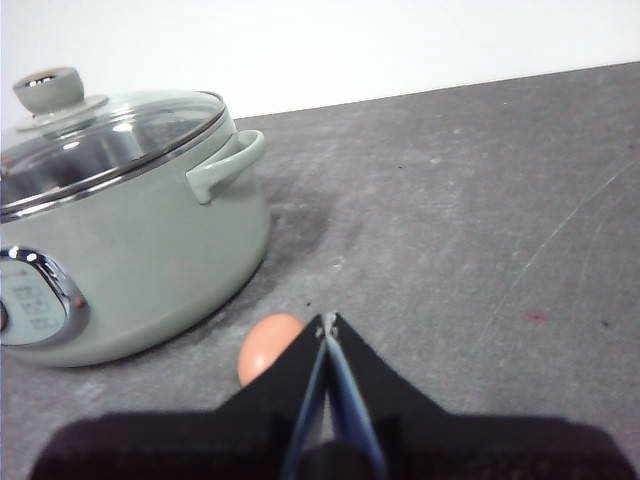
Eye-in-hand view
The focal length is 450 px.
Given pixel column 95, row 407 and the dark table @ column 480, row 200, return the one farther from the camera.
Answer: The dark table @ column 480, row 200.
Which of these is closer to the viewer: pixel column 503, row 50 or pixel column 391, row 391?
Answer: Pixel column 391, row 391.
Which is the closer of the two, pixel column 268, row 56 or pixel column 82, row 383?
Answer: Pixel column 82, row 383.
In three-dimensional space, how far apart are pixel column 503, row 50 and the dark table @ column 480, row 200?
Answer: 375 mm.
